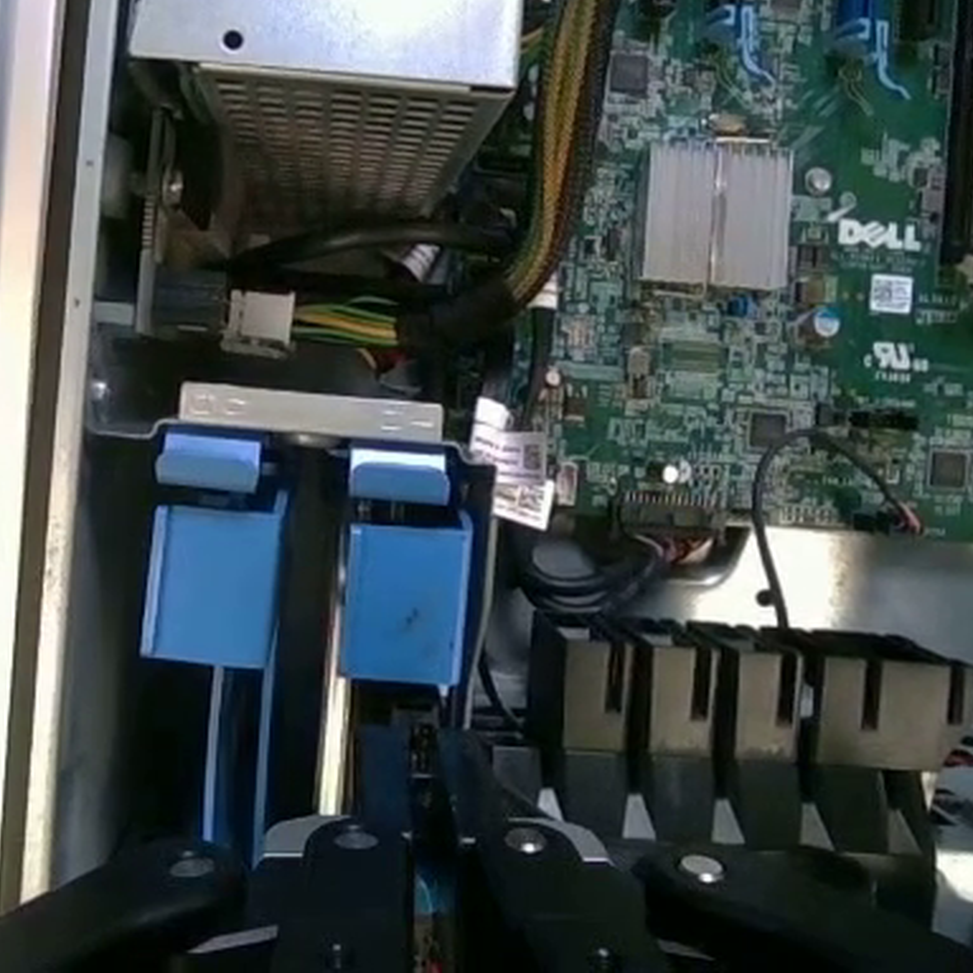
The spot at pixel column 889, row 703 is 10.7 cm above the table.
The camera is 33.1 cm above the table.
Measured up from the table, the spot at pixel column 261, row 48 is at 17.2 cm.
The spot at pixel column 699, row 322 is 3.2 cm above the table.
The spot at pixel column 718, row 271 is 3.9 cm above the table.
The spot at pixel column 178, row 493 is 15.8 cm above the table.
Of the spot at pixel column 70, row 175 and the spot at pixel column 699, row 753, the spot at pixel column 70, row 175 is higher.
